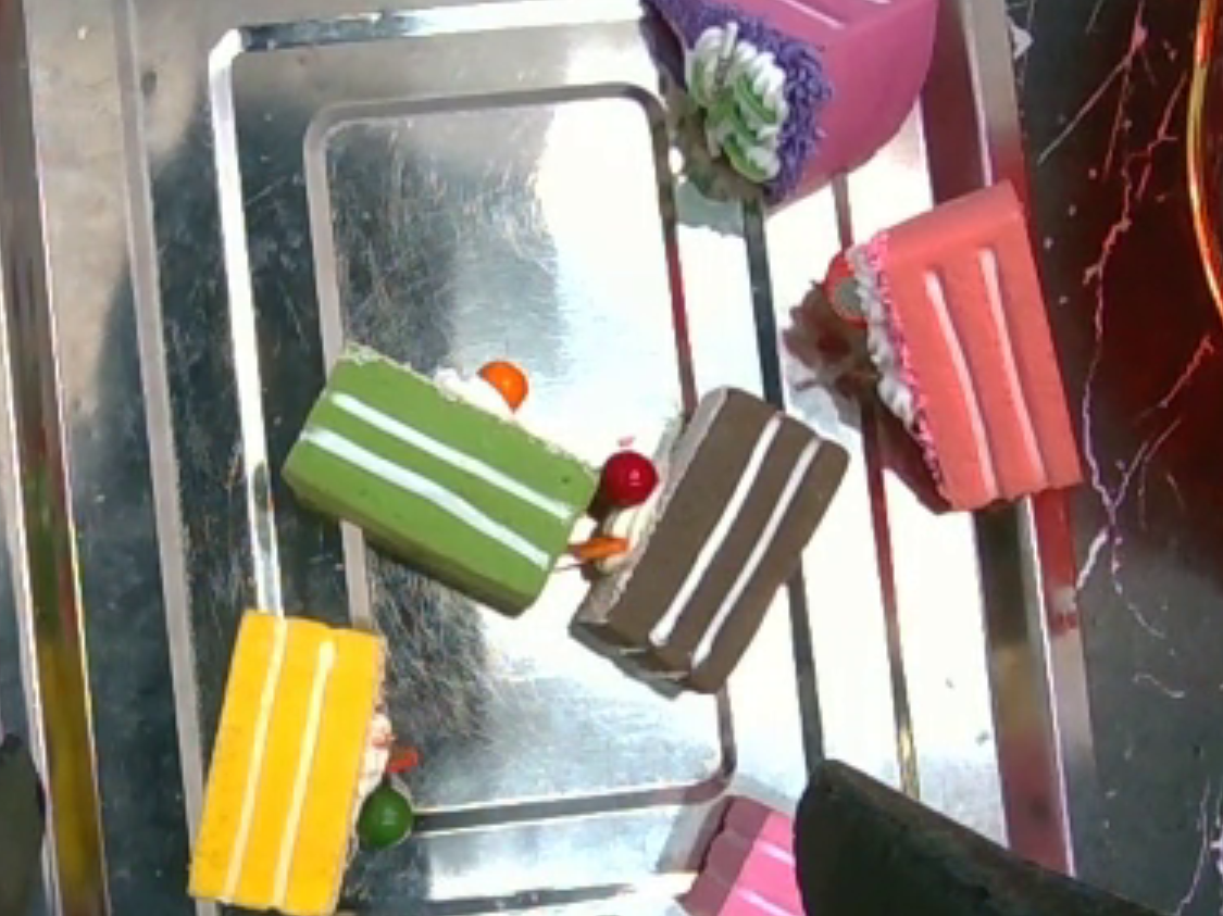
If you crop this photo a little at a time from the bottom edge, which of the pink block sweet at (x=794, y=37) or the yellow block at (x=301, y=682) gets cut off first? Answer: the yellow block
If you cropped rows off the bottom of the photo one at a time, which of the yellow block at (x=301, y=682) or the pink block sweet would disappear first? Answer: the yellow block
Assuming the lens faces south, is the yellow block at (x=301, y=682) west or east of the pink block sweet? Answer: east
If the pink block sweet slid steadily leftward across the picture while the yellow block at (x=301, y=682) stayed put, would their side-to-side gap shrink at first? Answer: yes
